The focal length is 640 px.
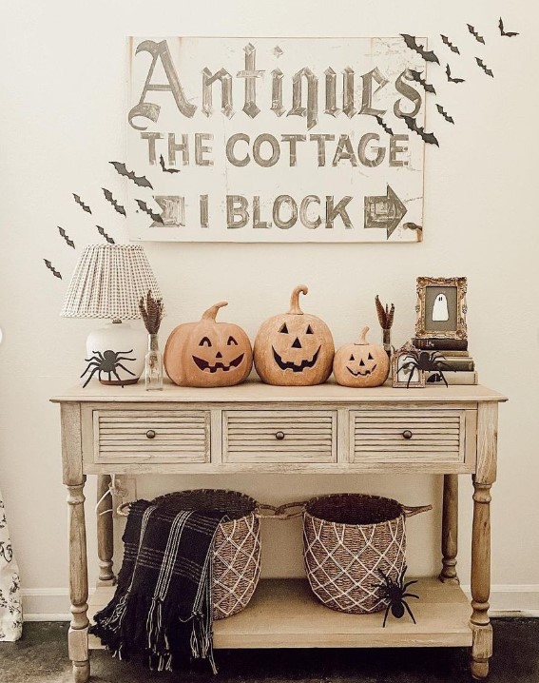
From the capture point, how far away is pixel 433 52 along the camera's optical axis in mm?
2334

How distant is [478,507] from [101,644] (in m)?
1.26

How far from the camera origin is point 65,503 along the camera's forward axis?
8.14 feet

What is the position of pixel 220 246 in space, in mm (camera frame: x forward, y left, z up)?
(2395, 184, 351)

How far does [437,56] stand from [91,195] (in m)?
1.36

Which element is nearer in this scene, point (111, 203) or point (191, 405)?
point (191, 405)

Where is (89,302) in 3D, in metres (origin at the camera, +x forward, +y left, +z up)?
(2.05, 0.57, 0.13)

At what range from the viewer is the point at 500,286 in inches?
94.8

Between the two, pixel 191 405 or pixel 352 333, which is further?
pixel 352 333

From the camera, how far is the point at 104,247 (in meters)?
2.10

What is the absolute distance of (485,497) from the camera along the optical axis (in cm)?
199

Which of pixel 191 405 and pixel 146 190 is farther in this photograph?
pixel 146 190

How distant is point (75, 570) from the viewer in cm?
201

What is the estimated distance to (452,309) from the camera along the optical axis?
226 cm

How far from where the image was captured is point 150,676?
2080 mm

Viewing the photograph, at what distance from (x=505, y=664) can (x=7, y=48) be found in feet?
9.07

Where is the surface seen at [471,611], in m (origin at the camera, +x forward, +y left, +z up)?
(2.15, -0.67, -0.90)

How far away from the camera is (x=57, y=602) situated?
2480 millimetres

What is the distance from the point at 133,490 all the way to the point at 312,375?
2.85 ft

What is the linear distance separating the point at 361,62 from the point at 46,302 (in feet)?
4.78

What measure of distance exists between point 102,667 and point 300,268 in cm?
153
